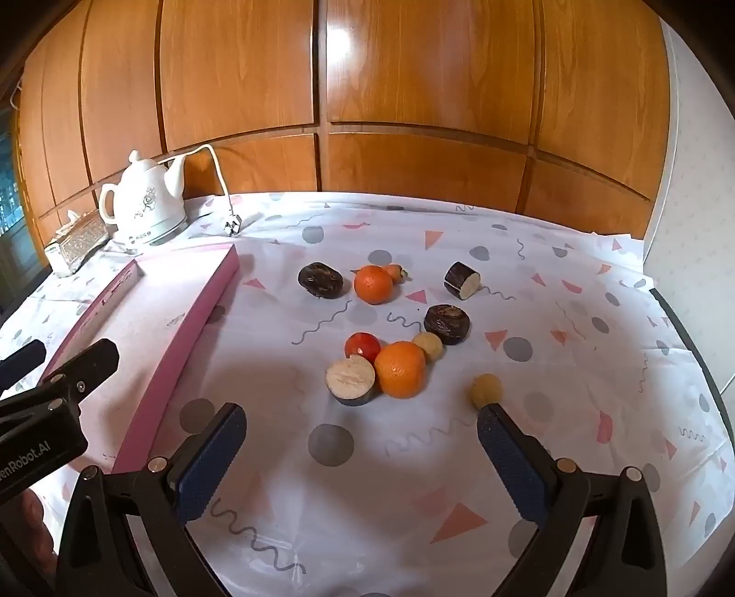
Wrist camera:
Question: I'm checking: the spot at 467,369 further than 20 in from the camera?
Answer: no

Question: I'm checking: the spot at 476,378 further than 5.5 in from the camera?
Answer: yes

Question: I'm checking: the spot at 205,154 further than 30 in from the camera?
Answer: no

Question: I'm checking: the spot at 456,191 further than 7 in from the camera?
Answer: yes

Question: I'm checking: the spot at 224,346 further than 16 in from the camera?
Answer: no

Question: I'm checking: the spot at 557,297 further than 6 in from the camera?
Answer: yes

